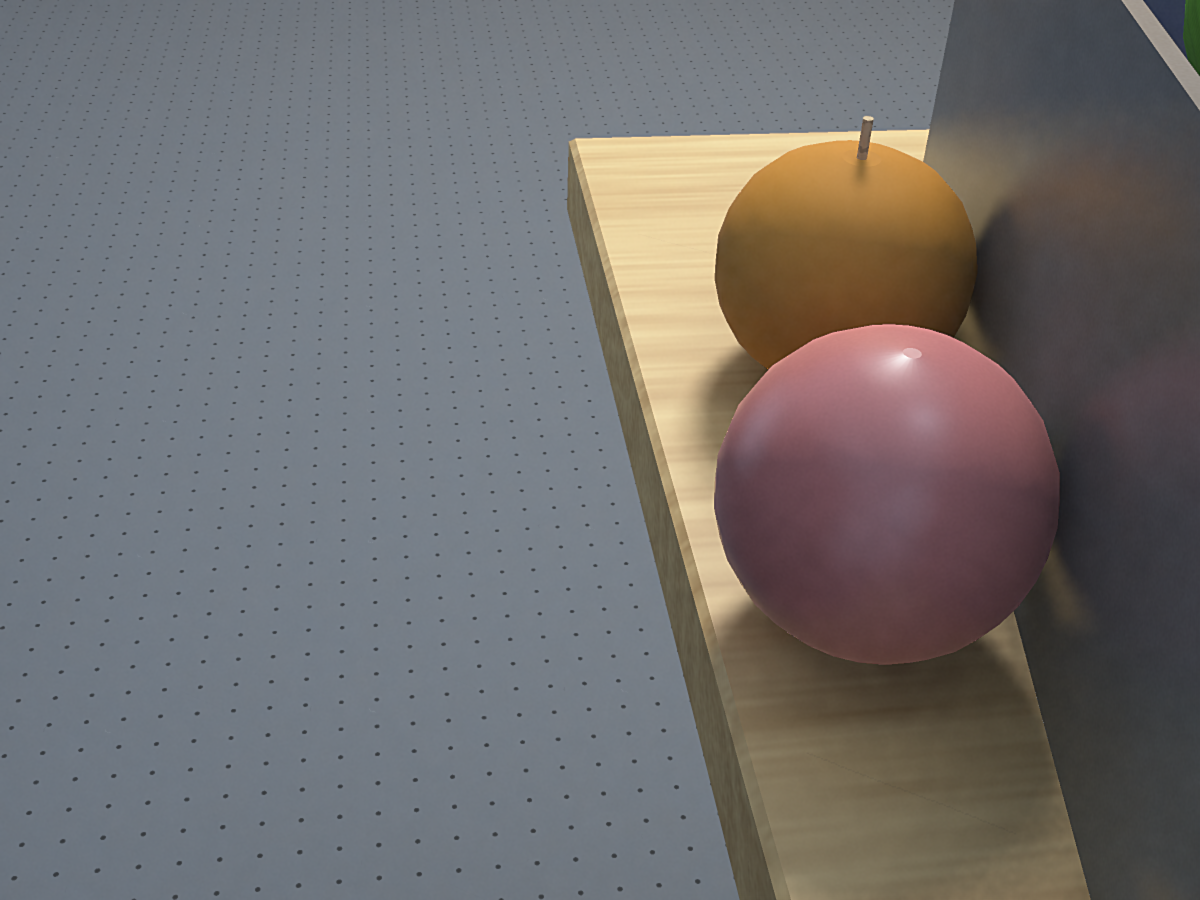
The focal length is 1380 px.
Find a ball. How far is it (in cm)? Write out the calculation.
Position in the image: (886, 494)
Edges: (792, 353), (981, 636)
Size in the image = sqrt((981 - 792)^2 + (636 - 353)^2) = 340 px
Actual size: about 6.3 cm
Depth = focal length * actual size / size in the image = 1380 * 6.3 / 340 = 25.6 cm
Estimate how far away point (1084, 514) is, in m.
0.256
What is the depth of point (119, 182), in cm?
191.2
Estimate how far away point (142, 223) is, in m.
1.824
